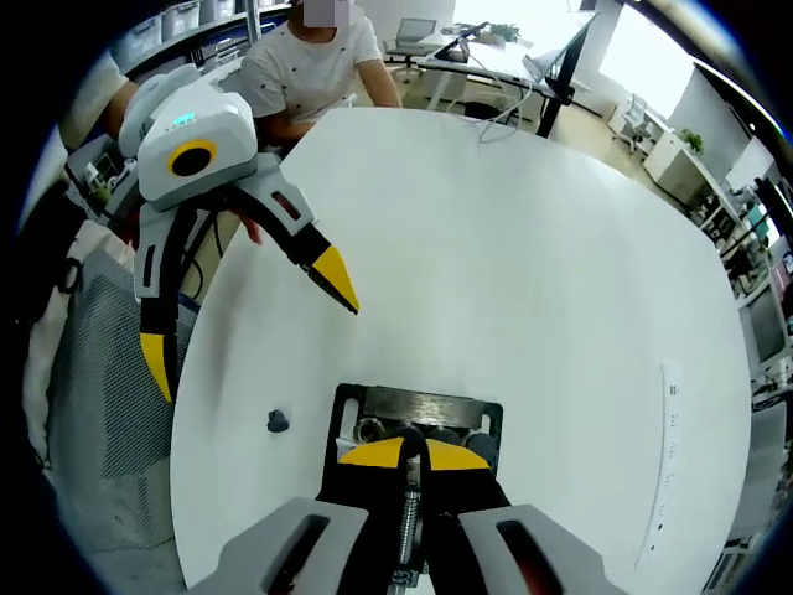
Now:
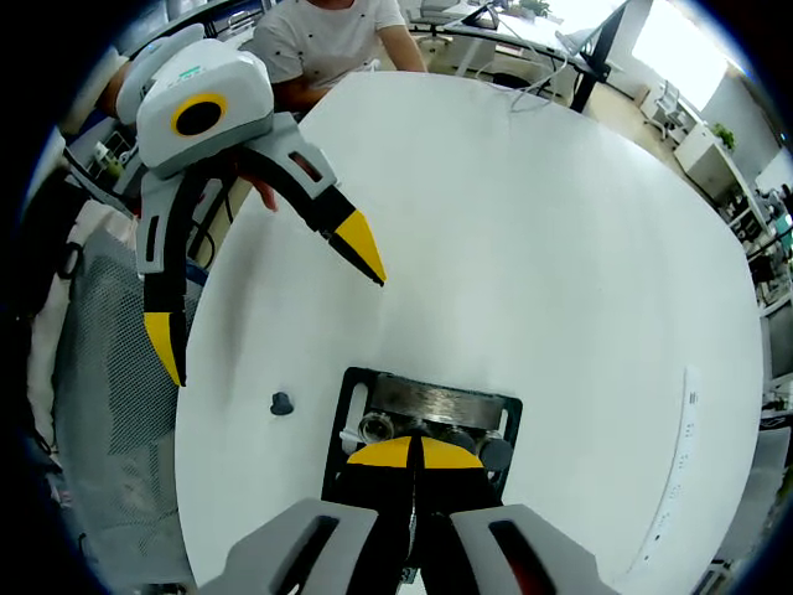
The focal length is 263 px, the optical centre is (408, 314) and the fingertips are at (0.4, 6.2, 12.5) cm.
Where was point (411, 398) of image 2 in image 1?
[400, 405]
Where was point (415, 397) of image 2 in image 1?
[403, 403]
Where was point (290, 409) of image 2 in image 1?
[286, 425]
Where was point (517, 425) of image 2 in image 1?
[500, 426]
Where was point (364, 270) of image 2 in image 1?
[340, 301]
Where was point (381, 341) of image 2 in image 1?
[364, 359]
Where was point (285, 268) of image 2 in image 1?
[272, 296]
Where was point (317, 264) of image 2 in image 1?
[301, 291]
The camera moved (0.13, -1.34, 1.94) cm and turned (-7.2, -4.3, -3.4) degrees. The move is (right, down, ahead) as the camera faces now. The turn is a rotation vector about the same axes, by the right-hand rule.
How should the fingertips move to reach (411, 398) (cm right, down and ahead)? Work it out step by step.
Match in image 1: (400, 405)
Lens distortion: small
Without the rotation = (400, 405) rotated by (7.2, 4.3, 3.4) degrees = (415, 369)
Parallax in y = 369 - 398 = -29 px
Pixels from centre = 369 - 314 = 55 px
Depth = (focal length * move down - pixels from centre * move ahead) / parallax = (263 * (-1.34) - 55 * 1.94) / (-29) = (-352.42 - 106.7) / (-29) = -459.12 / (-29) = 15.8 cm
Right of the camera ≈ 0.2 cm
Down from the camera ≈ 5.2 cm
From the fingertips = (right, down, depth) - fingertips = (0.2, 5.2, 15.8) - (0.4, 6.2, 12.5) = (-0.2, -1.0, 3.3) cm
Between the fingers? no
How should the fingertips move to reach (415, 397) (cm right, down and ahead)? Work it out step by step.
Match in image 1: (403, 403)
Lens distortion: small
Without the rotation = (403, 403) rotated by (7.2, 4.3, 3.4) degrees = (418, 368)
Parallax in y = 368 - 397 = -29 px
Pixels from centre = 368 - 314 = 54 px
Depth = (focal length * move down - pixels from centre * move ahead) / parallax = (263 * (-1.34) - 54 * 1.94) / (-29) = (-352.42 - 104.76) / (-29) = -457.18 / (-29) = 15.8 cm
Right of the camera = (x - centre x) * depth / focal length = (415 - 408) * 15.8 / 263 = 0.4 cm
Down from the camera = (y - centre y) * depth / focal length = (397 - 314) * 15.8 / 263 = 5.0 cm
From the fingertips = (right, down, depth) - fingertips = (0.4, 5.0, 15.8) - (0.4, 6.2, 12.5) = (0.0, -1.2, 3.3) cm
Between the fingers? no
